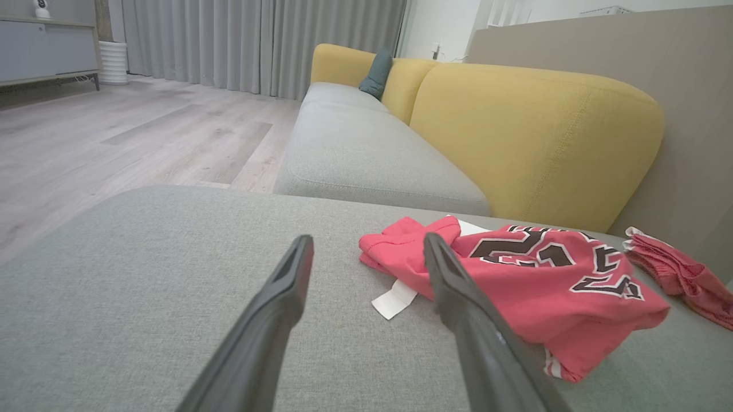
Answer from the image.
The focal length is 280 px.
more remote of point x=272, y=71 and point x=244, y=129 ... Point x=272, y=71.
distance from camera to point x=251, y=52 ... 3.17 m.
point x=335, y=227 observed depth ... 0.39 m.
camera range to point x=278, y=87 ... 3.40 m.
